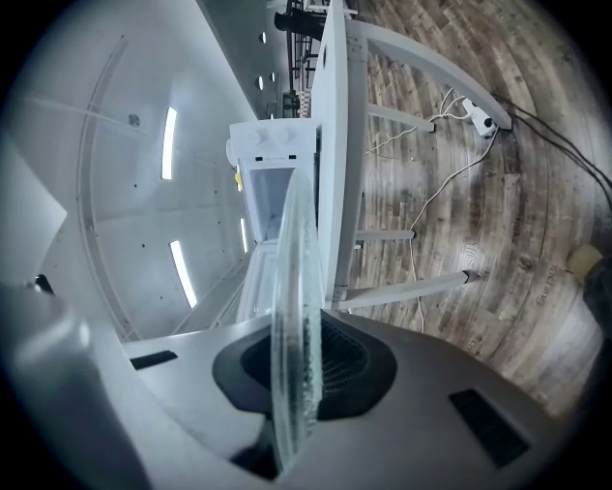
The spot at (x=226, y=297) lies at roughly 389.8 centimetres from the camera.
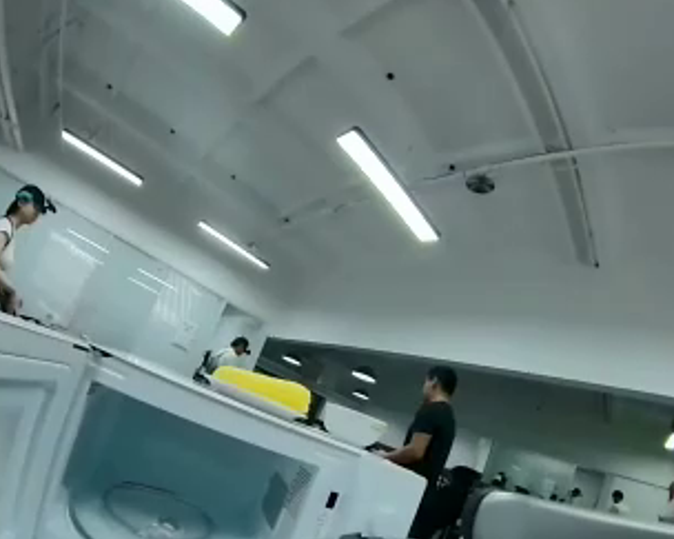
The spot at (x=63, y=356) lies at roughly 24.0 centimetres from the camera.
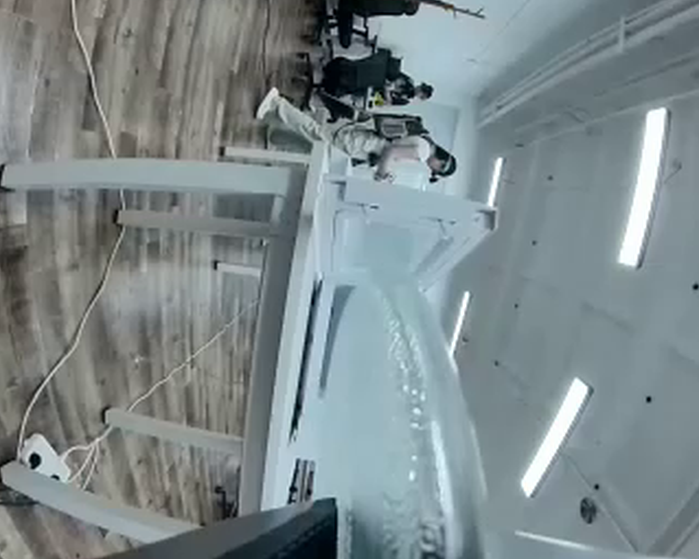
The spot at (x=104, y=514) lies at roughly 52.2 centimetres from the camera.
